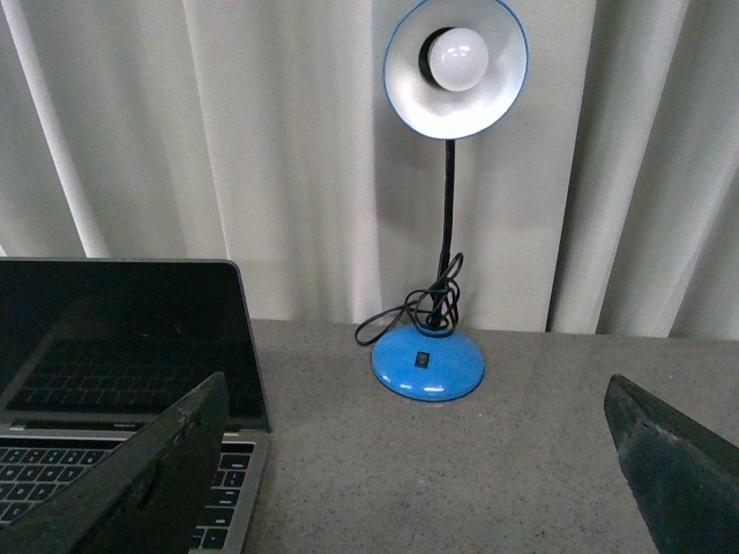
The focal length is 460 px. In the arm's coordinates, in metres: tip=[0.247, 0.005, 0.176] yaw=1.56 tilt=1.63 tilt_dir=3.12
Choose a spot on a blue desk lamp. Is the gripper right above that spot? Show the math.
Blue desk lamp: pixel (430, 364)
Spot straight below the gripper: below the image
Offset right in the image ≈ 0.057 m
Offset up in the image ≈ 0.352 m
Image right, in the arm's axes = (cos(yaw), sin(yaw)) = (cos(1.56), sin(1.56)) = (0.011, 1.000)
Image up, in the arm's axes = (-sin(yaw), cos(yaw)) = (-1.000, 0.011)
Move = offset right × image right + offset up × image up = 0.057 × (0.011, 1.000) + 0.352 × (-1.000, 0.011) = (-0.351, 0.061) m
Goal = tip + move = (0.247, 0.005) + (-0.351, 0.061) = (-0.104, 0.066) m
Length of the move = √((-0.351)² + 0.061²) = 0.356 m
Lined up (within 0.02 m)? 0.356 ≥ 0.02, so no
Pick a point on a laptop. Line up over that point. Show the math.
Laptop: pixel (117, 382)
Spot straight below the gripper: below the image
Offset right in the image ≈ -0.245 m
Offset up in the image ≈ 0.257 m
Image right, in the arm's axes = (cos(yaw), sin(yaw)) = (cos(1.56), sin(1.56)) = (0.011, 1.000)
Image up, in the arm's axes = (-sin(yaw), cos(yaw)) = (-1.000, 0.011)
Move = offset right × image right + offset up × image up = -0.245 × (0.011, 1.000) + 0.257 × (-1.000, 0.011) = (-0.260, -0.242) m
Goal = tip + move = (0.247, 0.005) + (-0.260, -0.242) = (-0.013, -0.237) m
Length of the move = √((-0.260)² + (-0.242)²) = 0.355 m
Lined up before the move (within 0.02 m)? 0.355 ≥ 0.02, so no
